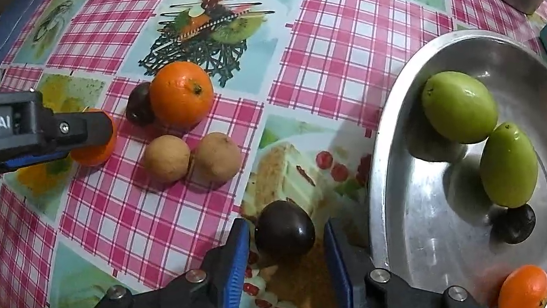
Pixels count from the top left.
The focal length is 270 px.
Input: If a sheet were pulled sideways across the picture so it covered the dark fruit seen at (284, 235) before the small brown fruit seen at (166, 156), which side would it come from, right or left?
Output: right
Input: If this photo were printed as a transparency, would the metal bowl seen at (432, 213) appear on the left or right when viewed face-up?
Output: right
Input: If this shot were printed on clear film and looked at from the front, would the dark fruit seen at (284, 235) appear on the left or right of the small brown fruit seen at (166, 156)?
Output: right
